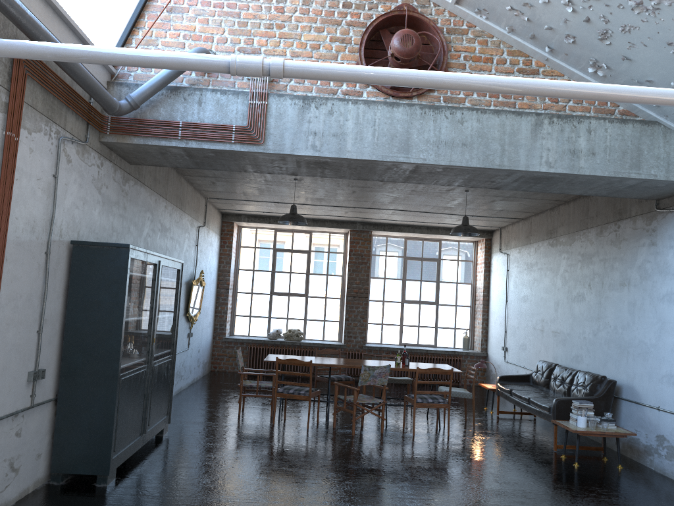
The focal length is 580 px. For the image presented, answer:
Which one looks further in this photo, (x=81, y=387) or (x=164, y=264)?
(x=164, y=264)

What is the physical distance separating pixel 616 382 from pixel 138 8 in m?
7.73

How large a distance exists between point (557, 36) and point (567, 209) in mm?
4860

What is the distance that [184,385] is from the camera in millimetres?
11409

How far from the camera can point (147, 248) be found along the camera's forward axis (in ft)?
27.3

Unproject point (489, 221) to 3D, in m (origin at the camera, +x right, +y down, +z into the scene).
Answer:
(3.48, -0.71, 13.32)

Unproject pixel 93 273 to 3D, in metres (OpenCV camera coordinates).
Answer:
(-2.35, 0.20, 5.64)

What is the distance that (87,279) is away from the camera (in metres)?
5.63

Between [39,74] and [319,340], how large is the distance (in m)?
11.2

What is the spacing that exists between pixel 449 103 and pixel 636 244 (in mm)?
3596

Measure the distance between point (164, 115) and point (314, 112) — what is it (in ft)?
5.34

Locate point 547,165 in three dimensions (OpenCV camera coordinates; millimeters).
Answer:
(2331, -964, 6450)

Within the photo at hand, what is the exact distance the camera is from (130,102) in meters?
6.08

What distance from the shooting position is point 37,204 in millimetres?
5004

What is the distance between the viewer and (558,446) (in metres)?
8.01

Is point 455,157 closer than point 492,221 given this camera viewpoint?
Yes

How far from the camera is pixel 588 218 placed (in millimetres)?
9567

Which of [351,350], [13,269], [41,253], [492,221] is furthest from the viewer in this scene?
[351,350]

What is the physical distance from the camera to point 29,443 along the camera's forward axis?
16.9 ft

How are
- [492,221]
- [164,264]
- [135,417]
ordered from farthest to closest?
[492,221] → [164,264] → [135,417]

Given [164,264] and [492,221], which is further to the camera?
[492,221]

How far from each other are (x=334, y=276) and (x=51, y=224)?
34.4 feet

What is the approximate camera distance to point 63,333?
570 centimetres
